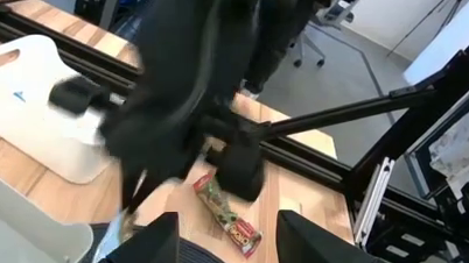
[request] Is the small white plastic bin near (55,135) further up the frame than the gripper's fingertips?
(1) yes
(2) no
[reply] (1)
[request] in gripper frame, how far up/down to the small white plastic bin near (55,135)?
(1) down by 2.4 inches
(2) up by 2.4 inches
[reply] (1)
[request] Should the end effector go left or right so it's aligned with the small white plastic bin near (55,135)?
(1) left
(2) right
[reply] (1)
